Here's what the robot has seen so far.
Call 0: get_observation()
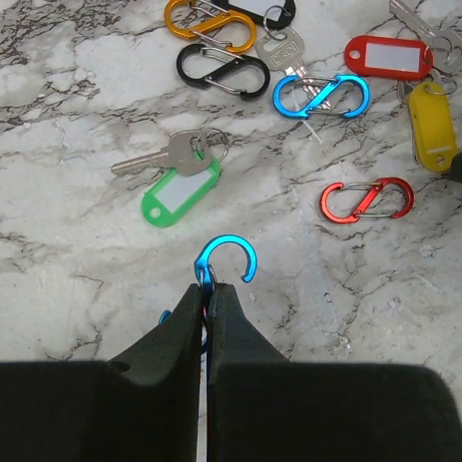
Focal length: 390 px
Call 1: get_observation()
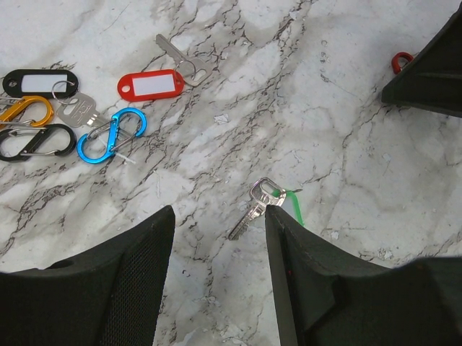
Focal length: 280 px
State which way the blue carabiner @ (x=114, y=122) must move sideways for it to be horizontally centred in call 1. Right.
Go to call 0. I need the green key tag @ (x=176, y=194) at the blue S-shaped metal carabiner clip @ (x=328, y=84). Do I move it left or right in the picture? Right.
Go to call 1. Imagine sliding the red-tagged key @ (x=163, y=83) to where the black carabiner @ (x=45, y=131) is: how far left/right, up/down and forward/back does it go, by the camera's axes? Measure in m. Left by 0.073 m, down by 0.040 m and back by 0.024 m.
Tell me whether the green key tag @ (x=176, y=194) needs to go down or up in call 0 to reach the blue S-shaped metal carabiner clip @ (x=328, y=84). Up.
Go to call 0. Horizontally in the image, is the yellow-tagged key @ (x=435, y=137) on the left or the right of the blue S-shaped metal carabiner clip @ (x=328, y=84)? Right.
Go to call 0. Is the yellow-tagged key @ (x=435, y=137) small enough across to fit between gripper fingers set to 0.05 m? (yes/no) Yes.
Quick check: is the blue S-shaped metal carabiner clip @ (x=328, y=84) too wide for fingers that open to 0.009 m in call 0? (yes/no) Yes.
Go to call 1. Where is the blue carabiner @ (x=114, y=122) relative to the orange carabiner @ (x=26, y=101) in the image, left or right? Right.
